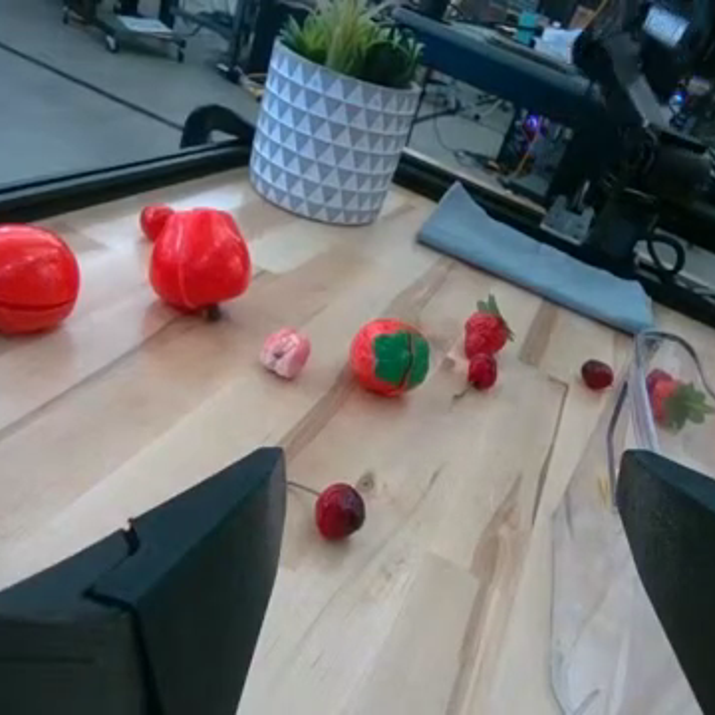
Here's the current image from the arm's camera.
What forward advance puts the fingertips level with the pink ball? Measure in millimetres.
230
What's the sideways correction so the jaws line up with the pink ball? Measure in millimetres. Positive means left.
69
